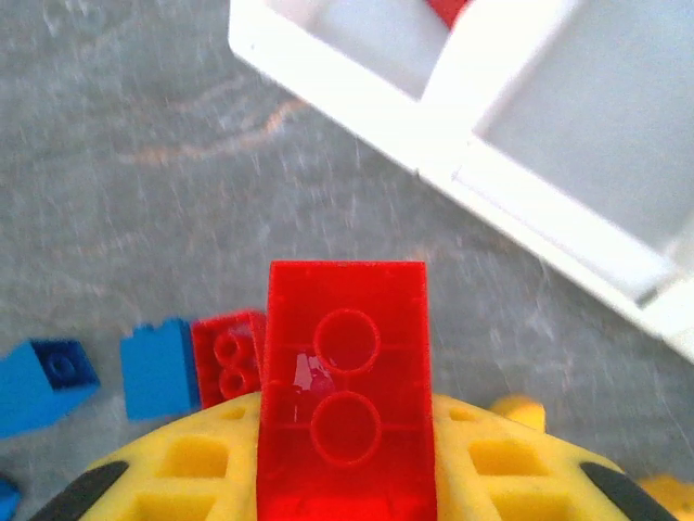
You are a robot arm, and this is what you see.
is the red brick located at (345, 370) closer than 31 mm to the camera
Nope.
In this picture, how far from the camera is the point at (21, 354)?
Roughly 206 mm.
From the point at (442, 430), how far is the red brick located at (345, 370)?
Roughly 20 mm.
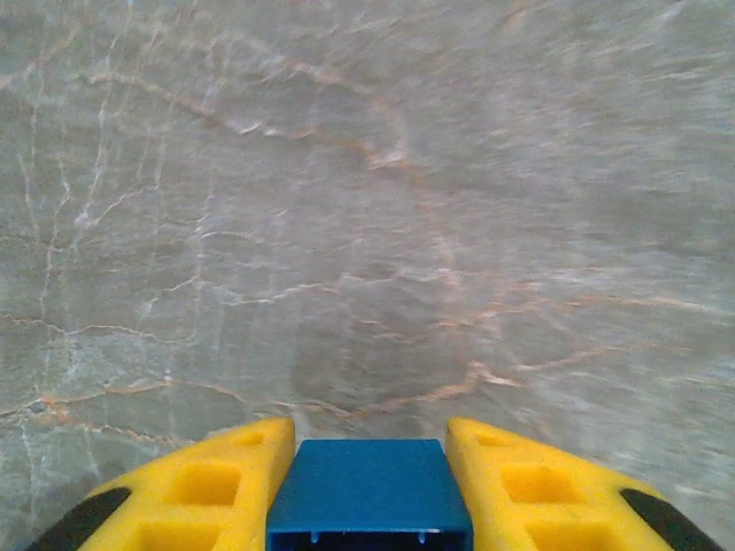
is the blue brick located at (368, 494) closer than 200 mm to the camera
Yep.
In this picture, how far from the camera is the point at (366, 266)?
Roughly 130 mm.
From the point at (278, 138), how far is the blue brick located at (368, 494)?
Roughly 100 mm.
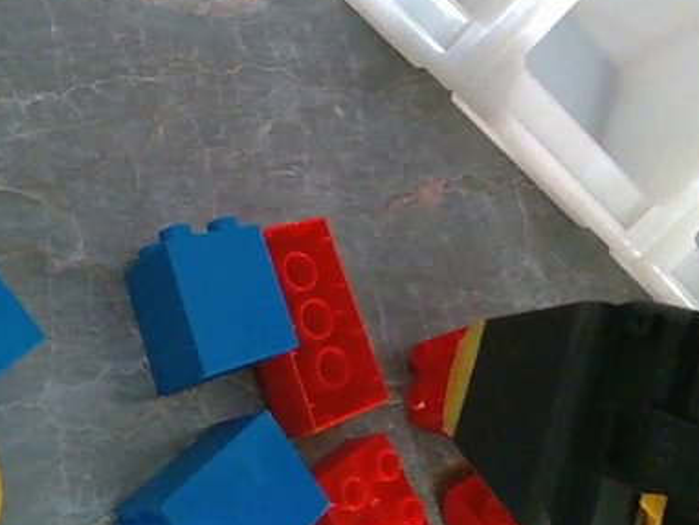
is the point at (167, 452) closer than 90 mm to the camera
Nope.
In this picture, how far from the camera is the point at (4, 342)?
Roughly 163 mm.
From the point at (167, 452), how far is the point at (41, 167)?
Roughly 92 mm.
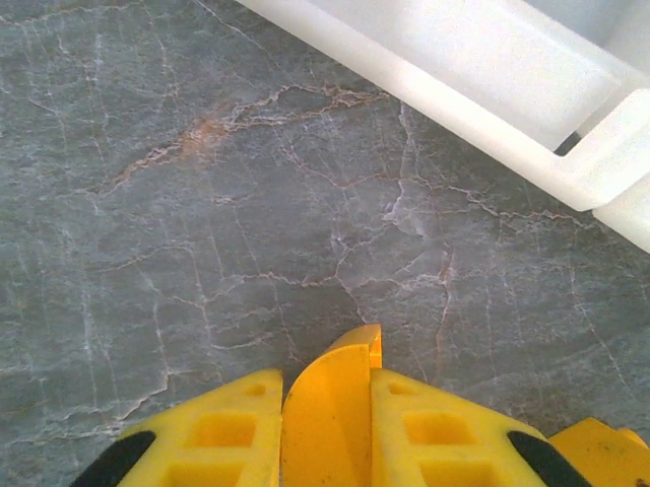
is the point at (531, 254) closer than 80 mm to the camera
Nope.
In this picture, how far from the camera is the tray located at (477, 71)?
Roughly 84 mm.
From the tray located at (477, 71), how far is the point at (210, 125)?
Roughly 78 mm.
